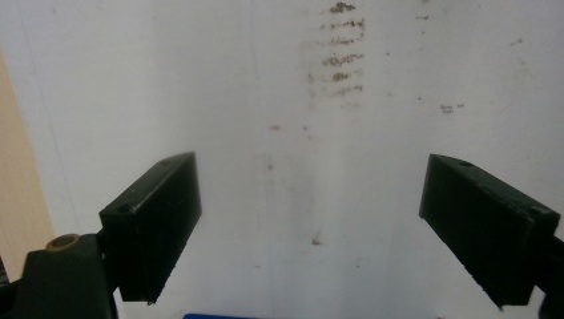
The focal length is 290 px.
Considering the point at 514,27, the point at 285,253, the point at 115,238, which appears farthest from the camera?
the point at 285,253

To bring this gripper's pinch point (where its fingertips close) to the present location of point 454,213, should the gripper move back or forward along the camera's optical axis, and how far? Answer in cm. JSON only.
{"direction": "back", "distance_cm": 2.2}

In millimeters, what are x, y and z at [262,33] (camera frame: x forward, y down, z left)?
(204, -89, 14)

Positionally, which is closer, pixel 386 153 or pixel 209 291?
pixel 386 153

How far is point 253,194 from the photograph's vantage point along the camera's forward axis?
23.7 centimetres

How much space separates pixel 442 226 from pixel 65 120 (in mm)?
276

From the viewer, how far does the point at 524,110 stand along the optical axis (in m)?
0.201

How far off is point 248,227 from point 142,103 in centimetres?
13.2

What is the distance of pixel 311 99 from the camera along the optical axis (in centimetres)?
21.2

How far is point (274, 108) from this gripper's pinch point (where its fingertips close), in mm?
114

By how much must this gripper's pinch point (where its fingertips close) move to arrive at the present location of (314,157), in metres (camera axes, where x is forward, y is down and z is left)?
(0.110, -0.009, -0.015)

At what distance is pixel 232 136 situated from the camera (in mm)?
226

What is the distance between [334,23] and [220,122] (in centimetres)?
11.0

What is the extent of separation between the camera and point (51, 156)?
0.246m

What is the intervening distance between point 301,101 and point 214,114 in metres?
0.067

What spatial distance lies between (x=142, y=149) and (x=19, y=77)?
112mm

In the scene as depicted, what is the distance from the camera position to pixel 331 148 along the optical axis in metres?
0.221

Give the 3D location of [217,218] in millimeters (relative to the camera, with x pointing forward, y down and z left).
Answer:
(247, 50, 55)

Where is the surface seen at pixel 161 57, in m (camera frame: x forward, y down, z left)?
(0.215, -0.076, 0.090)

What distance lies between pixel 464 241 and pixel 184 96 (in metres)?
0.201

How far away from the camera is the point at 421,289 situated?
9.69 inches

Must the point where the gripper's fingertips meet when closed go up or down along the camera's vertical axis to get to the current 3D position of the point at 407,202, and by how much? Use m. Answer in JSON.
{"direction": "down", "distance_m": 0.026}

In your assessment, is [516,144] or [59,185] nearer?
[516,144]

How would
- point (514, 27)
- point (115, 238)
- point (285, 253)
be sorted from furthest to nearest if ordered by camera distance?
point (285, 253), point (514, 27), point (115, 238)

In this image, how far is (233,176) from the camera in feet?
0.770

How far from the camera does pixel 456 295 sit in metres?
0.245

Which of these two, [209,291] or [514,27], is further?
[209,291]
